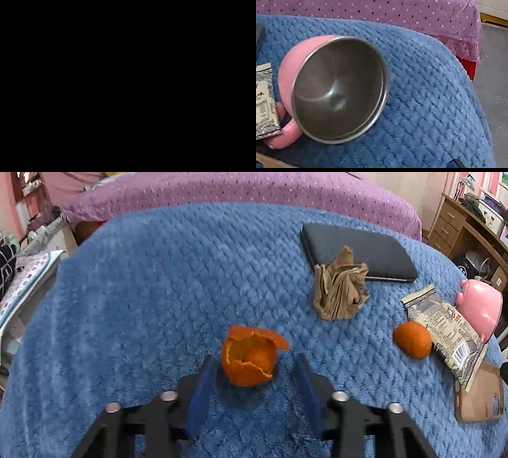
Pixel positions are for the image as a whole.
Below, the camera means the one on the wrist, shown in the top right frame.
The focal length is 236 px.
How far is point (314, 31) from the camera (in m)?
0.30
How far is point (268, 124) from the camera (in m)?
0.16
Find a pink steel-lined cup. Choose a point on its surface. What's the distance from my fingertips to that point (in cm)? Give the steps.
Where the fingertips would meet: pixel (355, 159), depth ≈ 12.9 cm
Pink steel-lined cup: pixel (338, 91), depth ≈ 21.2 cm
Ahead = object depth - fingertip depth = 21.2 - 12.9 = 8.3 cm
Right of the fingertips ≈ -1.5 cm
Down from the fingertips ≈ -3.9 cm
Straight-line distance = √(ahead² + right² + down²) = √(8.3² + (-1.5)² + (-3.9)²) = 9.3 cm
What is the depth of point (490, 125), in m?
0.93
